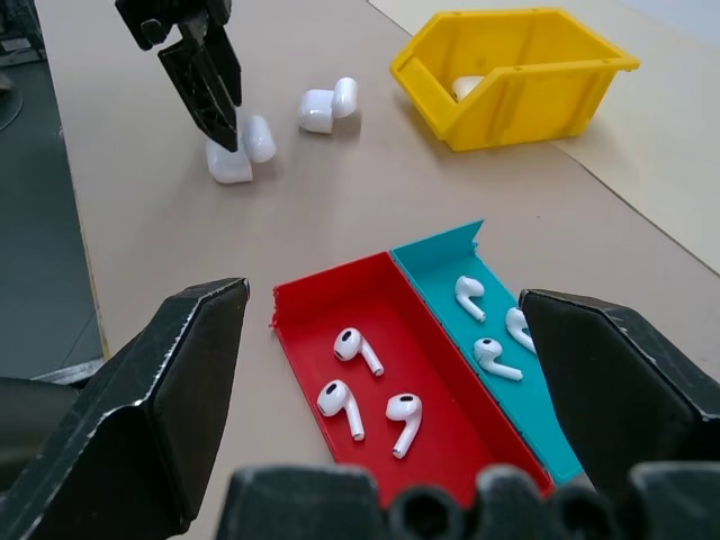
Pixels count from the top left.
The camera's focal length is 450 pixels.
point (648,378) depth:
6.2 cm.
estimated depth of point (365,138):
38.7 cm.
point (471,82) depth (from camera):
41.0 cm.
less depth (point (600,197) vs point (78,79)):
Point (600,197).
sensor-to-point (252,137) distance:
33.6 cm.
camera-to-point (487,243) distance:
31.2 cm.
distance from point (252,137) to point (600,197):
27.7 cm.
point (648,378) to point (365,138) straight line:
35.1 cm.
